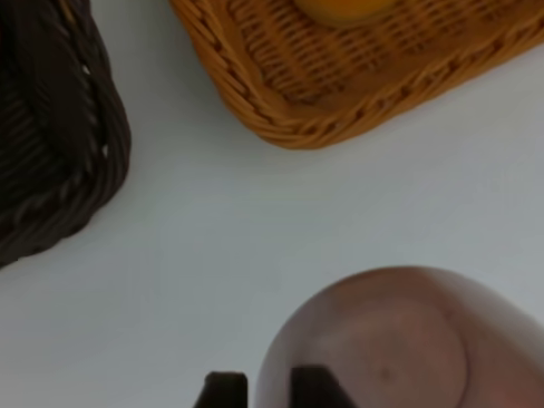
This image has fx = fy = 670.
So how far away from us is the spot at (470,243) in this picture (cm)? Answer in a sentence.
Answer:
Looking through the camera, the spot at (470,243) is about 35.1 cm away.
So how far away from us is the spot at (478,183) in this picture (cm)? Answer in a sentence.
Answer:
Looking through the camera, the spot at (478,183) is about 36.0 cm away.
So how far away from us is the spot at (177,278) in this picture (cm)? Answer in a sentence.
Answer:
Looking through the camera, the spot at (177,278) is about 33.6 cm away.
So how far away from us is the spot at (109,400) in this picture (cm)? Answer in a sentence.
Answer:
Looking through the camera, the spot at (109,400) is about 32.1 cm away.
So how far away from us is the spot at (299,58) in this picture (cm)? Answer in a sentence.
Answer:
Looking through the camera, the spot at (299,58) is about 34.7 cm away.
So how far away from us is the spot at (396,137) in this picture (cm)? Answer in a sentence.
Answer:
Looking through the camera, the spot at (396,137) is about 36.2 cm away.
